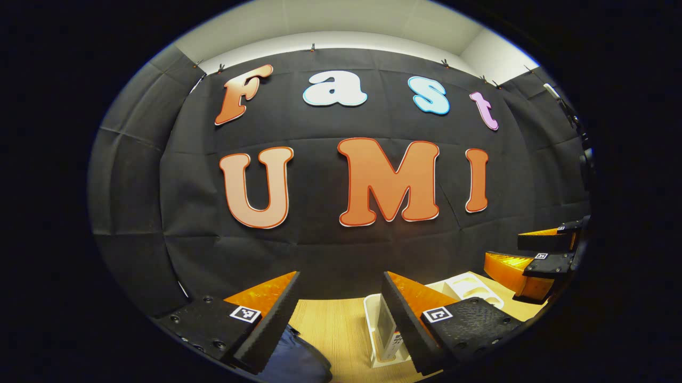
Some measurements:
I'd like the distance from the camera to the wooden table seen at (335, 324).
45.2 cm
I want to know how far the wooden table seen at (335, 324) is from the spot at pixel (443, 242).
55.4 cm
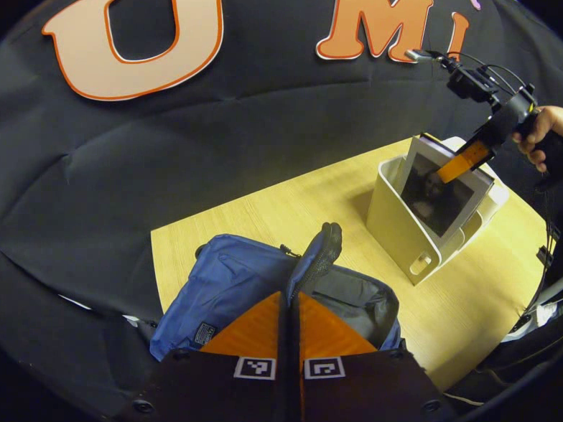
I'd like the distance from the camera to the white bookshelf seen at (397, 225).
43.6 cm
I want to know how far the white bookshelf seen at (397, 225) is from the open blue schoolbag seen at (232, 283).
35.1 cm
